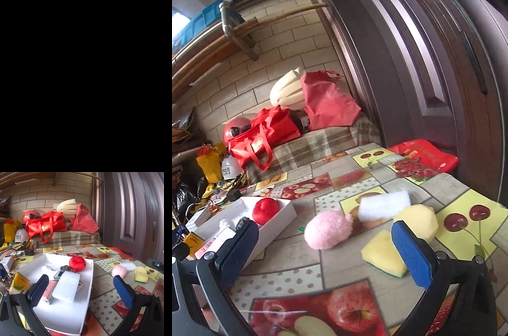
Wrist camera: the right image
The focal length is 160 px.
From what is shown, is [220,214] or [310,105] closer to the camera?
[220,214]

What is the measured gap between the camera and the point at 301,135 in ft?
2.65

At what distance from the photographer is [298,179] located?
56.2 cm

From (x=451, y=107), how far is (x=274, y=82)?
1.07 m

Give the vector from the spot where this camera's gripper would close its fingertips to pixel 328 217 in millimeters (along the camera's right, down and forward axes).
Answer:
(-5, 29, 97)

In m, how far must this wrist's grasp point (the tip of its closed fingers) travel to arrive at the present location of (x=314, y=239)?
0.10

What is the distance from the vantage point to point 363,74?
0.72 metres

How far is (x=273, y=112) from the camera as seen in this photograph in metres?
0.72

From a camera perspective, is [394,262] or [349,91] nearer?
[394,262]

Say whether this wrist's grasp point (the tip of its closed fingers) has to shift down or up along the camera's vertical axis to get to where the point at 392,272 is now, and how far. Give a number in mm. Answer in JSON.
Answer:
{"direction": "down", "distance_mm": 60}

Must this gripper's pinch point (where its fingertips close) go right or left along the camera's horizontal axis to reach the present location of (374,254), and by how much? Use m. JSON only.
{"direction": "right", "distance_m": 0.051}

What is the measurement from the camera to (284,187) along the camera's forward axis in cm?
53.0

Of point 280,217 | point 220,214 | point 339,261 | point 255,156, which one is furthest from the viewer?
point 255,156

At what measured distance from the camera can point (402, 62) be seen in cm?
60.2

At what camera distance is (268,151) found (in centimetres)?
69.3

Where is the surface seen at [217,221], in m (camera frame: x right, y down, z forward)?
(-0.355, 0.155, 0.345)

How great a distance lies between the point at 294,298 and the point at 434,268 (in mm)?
171

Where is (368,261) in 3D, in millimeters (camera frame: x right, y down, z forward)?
(35, 104, 156)

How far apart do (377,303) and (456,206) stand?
187mm

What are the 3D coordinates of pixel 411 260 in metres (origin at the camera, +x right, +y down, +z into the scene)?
(0.044, 0.054, 0.076)

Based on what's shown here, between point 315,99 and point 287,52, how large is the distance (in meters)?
0.60

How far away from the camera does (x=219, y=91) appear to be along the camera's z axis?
0.88m

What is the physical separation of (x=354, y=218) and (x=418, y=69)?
655 mm

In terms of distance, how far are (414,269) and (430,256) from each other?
0.042ft

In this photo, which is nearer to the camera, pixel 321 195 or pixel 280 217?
pixel 280 217

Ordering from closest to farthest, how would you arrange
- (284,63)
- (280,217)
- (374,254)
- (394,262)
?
(394,262) < (374,254) < (280,217) < (284,63)

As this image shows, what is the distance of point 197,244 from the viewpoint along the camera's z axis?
23.0cm
